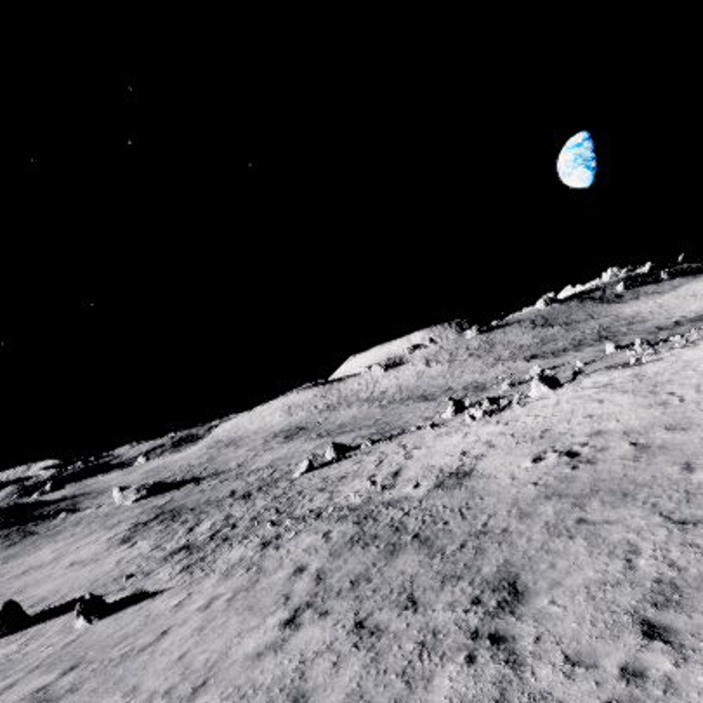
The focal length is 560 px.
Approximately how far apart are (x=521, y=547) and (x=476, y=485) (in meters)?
6.06

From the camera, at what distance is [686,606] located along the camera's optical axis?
785 cm

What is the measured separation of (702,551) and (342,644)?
18.9 ft

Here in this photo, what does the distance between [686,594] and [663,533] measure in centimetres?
209

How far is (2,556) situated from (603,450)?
54653mm

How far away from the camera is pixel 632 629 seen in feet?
25.2

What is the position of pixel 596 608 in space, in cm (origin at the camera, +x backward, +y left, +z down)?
(-844, -338, 368)

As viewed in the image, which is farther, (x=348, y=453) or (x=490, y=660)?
(x=348, y=453)

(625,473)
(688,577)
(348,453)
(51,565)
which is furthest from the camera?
(348,453)

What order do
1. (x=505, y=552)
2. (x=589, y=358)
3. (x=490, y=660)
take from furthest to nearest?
(x=589, y=358) > (x=505, y=552) > (x=490, y=660)

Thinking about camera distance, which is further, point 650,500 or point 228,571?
point 228,571

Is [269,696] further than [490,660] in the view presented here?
Yes

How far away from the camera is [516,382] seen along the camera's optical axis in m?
60.0

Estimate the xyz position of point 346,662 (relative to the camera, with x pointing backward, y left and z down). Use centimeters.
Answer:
(-902, 15, 505)

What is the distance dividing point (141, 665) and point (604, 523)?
10.1m

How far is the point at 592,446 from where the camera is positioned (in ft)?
55.2

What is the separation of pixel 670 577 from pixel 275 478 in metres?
39.2

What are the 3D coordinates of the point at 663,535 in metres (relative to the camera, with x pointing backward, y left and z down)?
(-10.04, -5.07, 3.09)

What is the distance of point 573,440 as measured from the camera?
18.5 meters

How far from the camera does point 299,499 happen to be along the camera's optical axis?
1139 inches

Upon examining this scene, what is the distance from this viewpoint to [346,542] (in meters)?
16.2

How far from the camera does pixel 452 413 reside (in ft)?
156

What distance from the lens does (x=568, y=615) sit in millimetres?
8475
